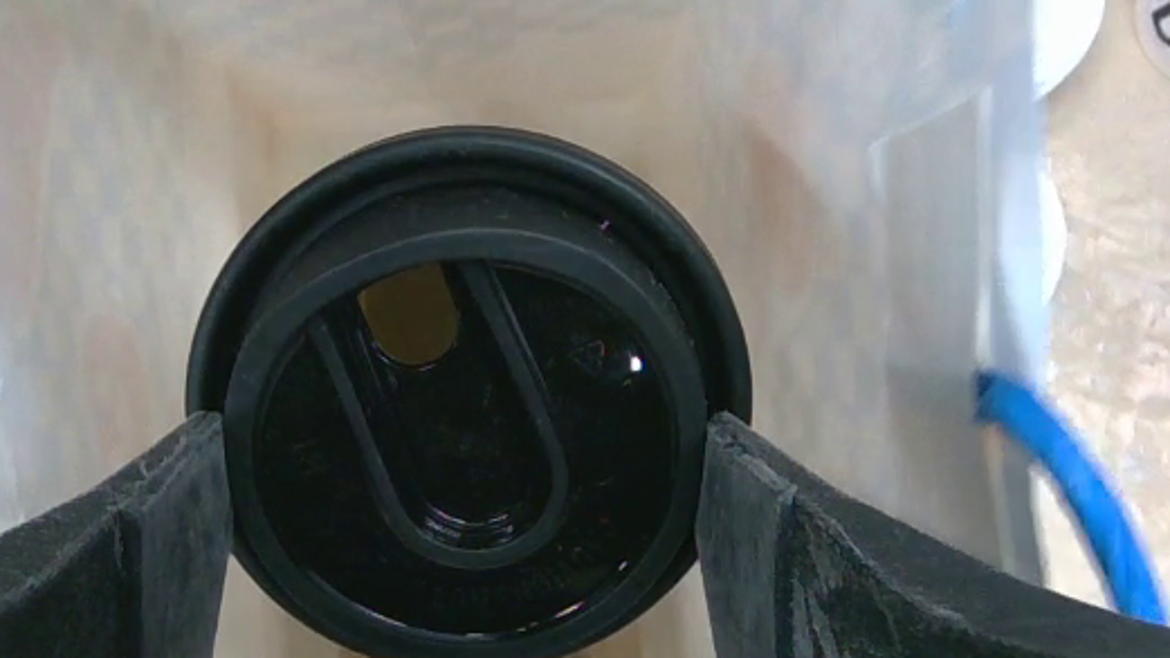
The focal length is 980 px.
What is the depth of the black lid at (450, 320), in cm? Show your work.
Real size ≈ 8.4 cm
Edges: (394, 139), (556, 656)
Apparent size = √((556 − 394)² + (656 − 139)²) = 542 px
Distance from the camera = focal length × real size / apparent size = 980 × 8.4 / 542 = 15.2 cm
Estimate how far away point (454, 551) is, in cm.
14.7
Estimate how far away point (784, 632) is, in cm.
10.5
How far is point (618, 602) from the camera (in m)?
0.15
